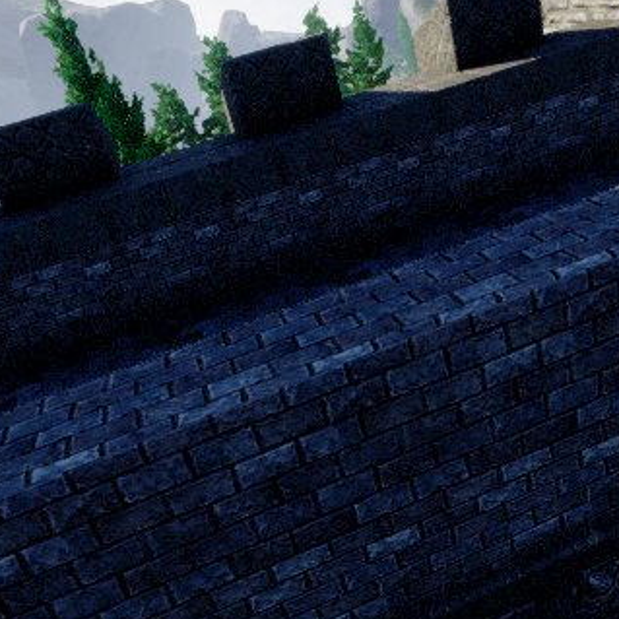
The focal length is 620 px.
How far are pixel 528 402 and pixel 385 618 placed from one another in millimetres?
2099

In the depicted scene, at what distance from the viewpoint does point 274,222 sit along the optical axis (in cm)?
751

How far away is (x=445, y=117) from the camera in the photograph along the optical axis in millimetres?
7541

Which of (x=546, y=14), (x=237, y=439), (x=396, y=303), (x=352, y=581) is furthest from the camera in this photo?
(x=546, y=14)

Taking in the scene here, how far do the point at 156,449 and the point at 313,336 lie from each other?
130 cm

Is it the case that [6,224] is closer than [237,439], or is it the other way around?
[237,439]

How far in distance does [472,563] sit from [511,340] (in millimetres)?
2008

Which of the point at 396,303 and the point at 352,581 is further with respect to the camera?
the point at 352,581

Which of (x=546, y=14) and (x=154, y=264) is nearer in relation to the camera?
(x=154, y=264)

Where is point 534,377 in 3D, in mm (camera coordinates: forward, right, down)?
(4742, 1663, 469)

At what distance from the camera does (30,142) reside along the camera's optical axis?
22.7ft

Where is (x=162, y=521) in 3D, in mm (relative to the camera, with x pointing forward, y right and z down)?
(4331, -983, 1368)

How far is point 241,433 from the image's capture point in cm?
422

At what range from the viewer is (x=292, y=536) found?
4710mm

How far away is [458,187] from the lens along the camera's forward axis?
315 inches

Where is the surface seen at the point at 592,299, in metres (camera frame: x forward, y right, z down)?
(4.59, 2.06, -0.10)

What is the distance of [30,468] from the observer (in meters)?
4.04

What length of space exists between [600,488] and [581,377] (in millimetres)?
1171

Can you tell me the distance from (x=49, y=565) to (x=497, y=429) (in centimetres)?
324

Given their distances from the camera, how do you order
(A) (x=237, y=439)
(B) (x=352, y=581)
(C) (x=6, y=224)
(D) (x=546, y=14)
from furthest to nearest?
1. (D) (x=546, y=14)
2. (C) (x=6, y=224)
3. (B) (x=352, y=581)
4. (A) (x=237, y=439)

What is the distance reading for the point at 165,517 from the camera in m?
4.33

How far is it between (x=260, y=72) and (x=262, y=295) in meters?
2.73

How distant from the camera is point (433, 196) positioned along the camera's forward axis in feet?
26.1
